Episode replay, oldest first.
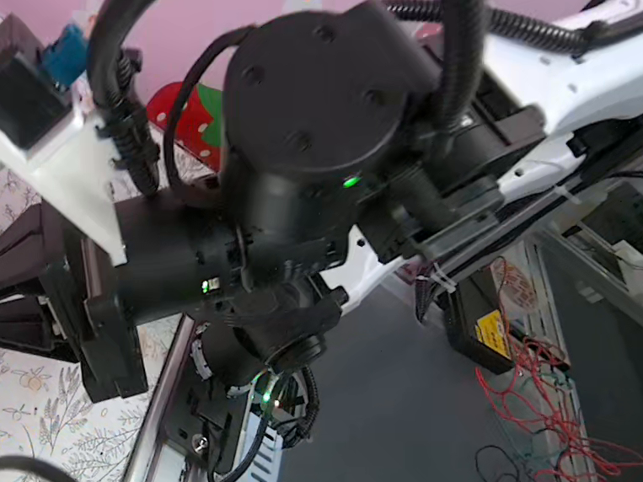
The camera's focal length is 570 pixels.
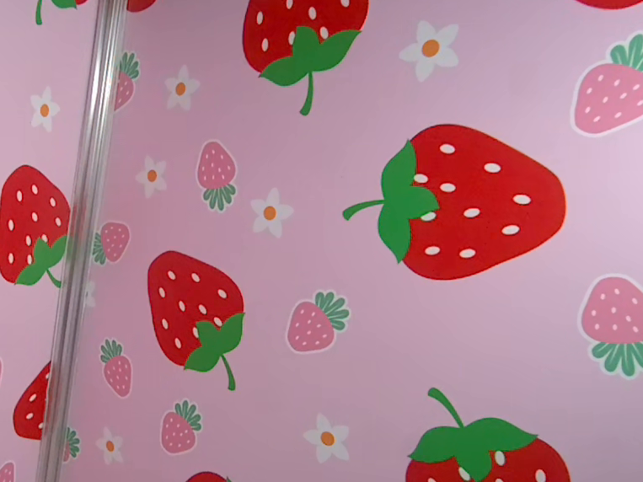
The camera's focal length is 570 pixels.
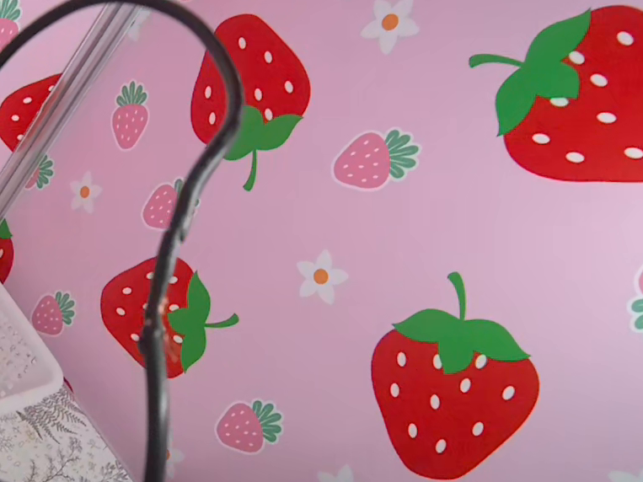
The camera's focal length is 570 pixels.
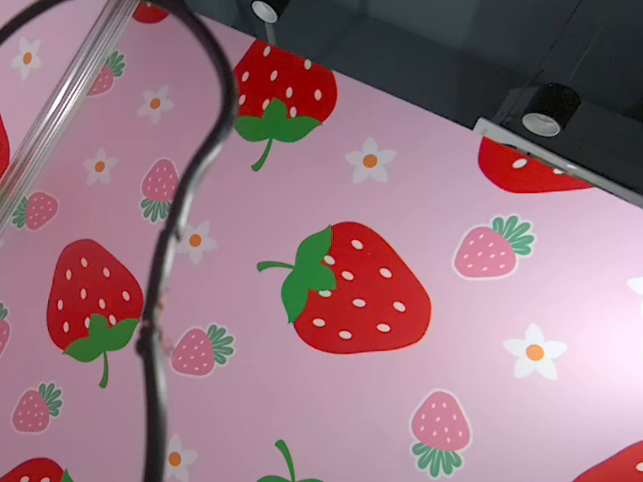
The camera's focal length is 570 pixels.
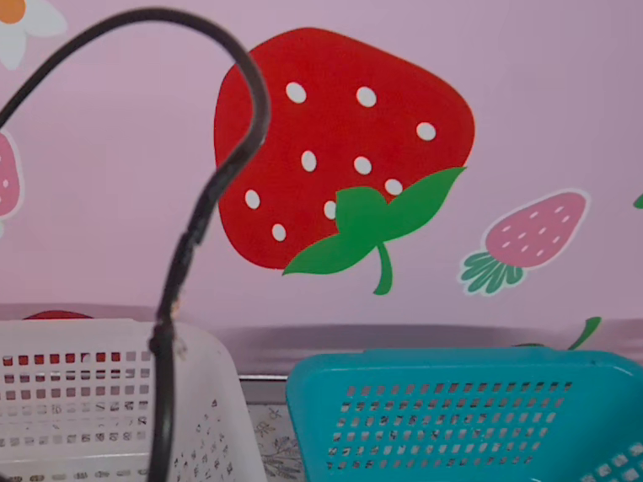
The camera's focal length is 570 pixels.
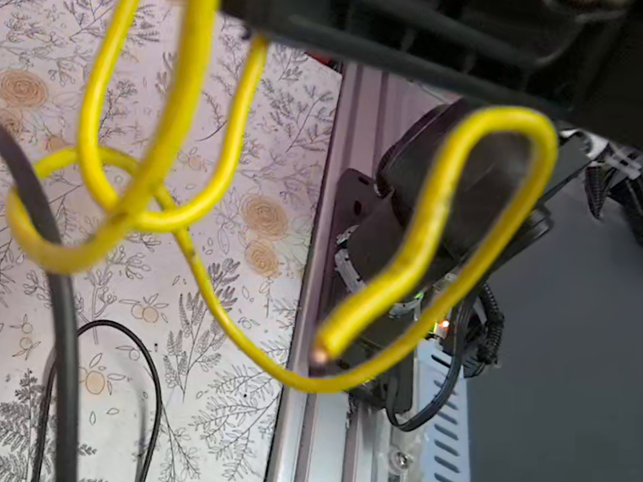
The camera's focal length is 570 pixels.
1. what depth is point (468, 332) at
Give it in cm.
47.1 centimeters
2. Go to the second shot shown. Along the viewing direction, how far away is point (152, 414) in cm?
89.0 centimeters
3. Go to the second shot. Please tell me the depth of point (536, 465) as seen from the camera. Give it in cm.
73.7 centimeters
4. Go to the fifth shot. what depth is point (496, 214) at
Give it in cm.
46.9 centimeters
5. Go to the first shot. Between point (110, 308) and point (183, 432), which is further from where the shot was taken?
point (183, 432)
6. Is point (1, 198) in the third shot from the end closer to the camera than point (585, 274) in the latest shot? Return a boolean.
false
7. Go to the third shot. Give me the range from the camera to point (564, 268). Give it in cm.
72.0 centimeters
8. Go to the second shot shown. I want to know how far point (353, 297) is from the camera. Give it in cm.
78.7 centimeters
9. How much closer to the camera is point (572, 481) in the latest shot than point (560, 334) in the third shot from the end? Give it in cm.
34.7 centimeters
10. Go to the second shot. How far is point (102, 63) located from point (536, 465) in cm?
78.6 centimeters
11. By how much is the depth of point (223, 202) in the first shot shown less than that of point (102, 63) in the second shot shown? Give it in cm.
63.5 centimeters
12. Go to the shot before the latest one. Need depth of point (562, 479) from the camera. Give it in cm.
49.3 centimeters
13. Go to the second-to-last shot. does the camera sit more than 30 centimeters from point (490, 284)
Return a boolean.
true
